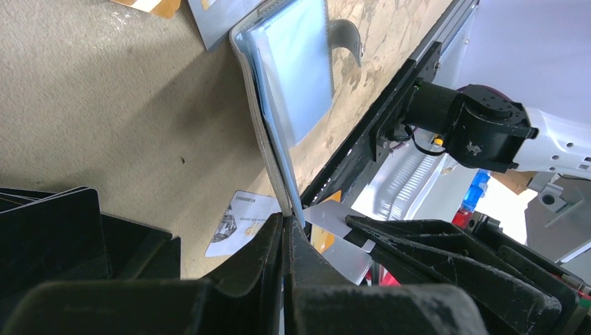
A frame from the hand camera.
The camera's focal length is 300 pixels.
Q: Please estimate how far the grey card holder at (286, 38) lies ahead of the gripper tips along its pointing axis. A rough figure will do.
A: 9 centimeters
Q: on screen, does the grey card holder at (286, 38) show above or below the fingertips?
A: above
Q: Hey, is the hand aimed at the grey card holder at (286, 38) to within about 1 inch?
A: no
